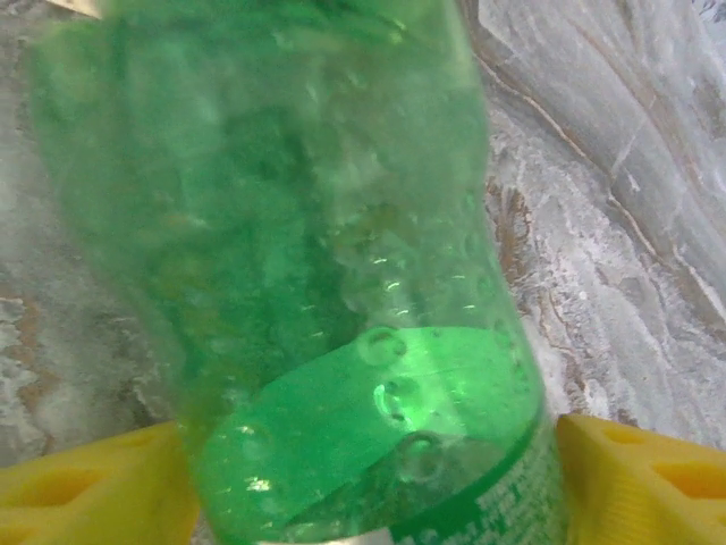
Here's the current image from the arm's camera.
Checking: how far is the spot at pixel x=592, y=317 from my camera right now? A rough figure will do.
~0.16 meters.
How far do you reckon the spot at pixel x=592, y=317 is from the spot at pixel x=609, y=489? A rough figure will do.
~0.11 meters.
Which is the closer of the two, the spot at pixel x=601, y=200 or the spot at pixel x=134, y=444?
The spot at pixel x=134, y=444.
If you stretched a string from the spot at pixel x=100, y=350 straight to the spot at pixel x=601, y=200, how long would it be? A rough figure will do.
~0.17 meters.
